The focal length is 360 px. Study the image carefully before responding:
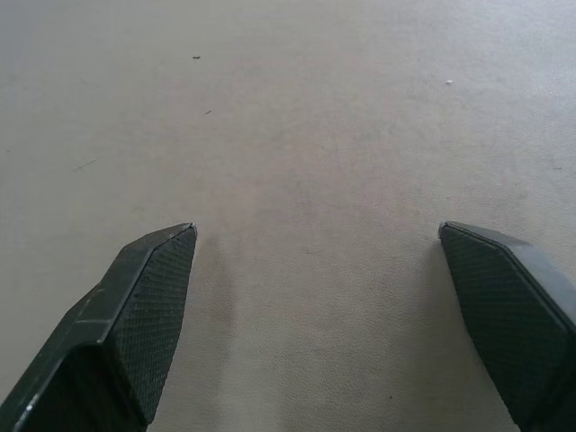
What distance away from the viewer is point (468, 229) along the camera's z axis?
85 millimetres

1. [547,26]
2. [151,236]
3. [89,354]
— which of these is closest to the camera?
[89,354]

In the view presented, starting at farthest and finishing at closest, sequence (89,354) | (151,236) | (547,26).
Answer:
(547,26) > (151,236) > (89,354)

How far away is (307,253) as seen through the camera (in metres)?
0.10

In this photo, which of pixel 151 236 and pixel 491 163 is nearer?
pixel 151 236

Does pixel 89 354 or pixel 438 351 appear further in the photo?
pixel 438 351

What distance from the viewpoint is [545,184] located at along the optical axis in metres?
0.11

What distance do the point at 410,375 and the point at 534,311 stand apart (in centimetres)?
3.5

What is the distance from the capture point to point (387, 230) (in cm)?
10.7

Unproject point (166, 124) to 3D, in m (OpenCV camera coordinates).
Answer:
(-0.049, -0.037, 0.141)

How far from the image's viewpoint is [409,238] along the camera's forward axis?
105mm

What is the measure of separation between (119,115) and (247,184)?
0.224 ft

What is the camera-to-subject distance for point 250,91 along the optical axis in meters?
0.15

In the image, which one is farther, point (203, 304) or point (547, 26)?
point (547, 26)

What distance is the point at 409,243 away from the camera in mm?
104

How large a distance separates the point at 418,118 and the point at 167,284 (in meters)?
0.10

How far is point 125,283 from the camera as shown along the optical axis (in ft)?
0.21

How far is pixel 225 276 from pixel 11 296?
6.8cm

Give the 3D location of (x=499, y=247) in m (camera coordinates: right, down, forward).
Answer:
(0.044, 0.006, 0.073)

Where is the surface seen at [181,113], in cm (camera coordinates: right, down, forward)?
(-4.3, -4.2, 14.3)

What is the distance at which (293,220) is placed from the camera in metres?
0.11

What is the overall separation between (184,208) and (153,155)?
29 millimetres

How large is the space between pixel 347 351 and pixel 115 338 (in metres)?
0.06
